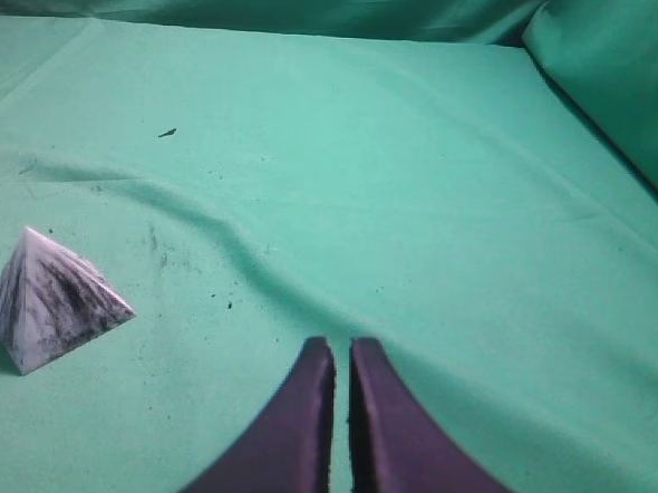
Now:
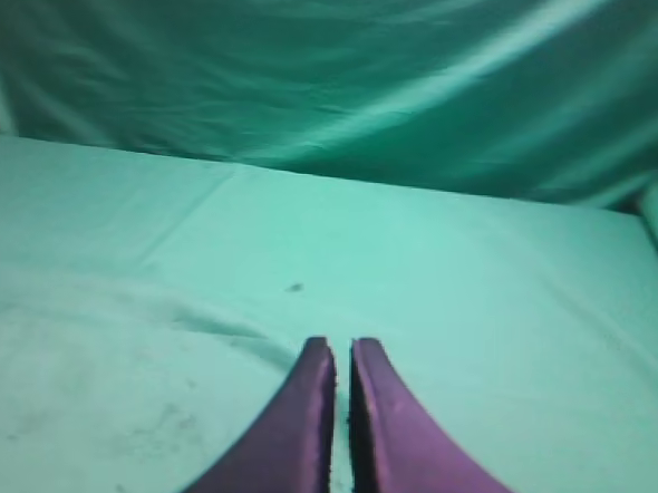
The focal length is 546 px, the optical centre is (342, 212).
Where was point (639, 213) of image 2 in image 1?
[524, 45]
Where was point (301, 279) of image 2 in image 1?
[175, 125]
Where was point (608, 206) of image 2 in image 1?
[495, 41]
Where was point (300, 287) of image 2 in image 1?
[174, 132]
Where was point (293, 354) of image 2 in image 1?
[170, 191]
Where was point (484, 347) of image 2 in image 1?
[376, 167]
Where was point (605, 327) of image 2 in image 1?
[492, 139]
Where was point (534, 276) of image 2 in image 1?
[424, 103]
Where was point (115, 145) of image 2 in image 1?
out of view
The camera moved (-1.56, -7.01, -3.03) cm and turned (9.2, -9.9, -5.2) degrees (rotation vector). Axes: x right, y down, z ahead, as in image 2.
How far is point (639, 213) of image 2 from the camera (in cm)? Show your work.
Same point in image 1: (524, 45)
Lens distortion: small
Corrected for the turn = (524, 45) rotated by (-9.2, 9.9, 5.2) degrees = (639, 150)
Shift in y = 150 - 213 = -63 px
Pixels from centre = 150 - 212 = -62 px
Depth = (focal length · move down - pixels from centre · move ahead) / shift = (546 · (-7.01) - (-62) · (-3.03)) / (-63) = (-3827.46 - 187.86) / (-63) = -4015.32 / (-63) = 63.7 cm
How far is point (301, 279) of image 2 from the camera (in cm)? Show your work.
Same point in image 1: (175, 125)
Lens distortion: small
Corrected for the turn = (175, 125) rotated by (-9.2, 9.9, 5.2) degrees = (280, 205)
Shift in y = 205 - 279 = -74 px
Pixels from centre = 205 - 212 = -7 px
Depth = (focal length · move down - pixels from centre · move ahead) / shift = (546 · (-7.01) - (-7) · (-3.03)) / (-74) = (-3827.46 - 21.21) / (-74) = -3848.67 / (-74) = 52.0 cm
